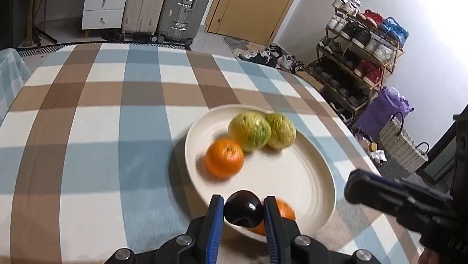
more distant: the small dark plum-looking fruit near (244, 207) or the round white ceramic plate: The round white ceramic plate.
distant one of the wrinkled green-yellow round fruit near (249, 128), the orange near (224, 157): The wrinkled green-yellow round fruit.
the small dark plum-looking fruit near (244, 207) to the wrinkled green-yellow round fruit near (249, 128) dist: 165 mm.
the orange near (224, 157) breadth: 45 mm.
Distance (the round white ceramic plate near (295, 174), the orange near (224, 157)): 135 mm.
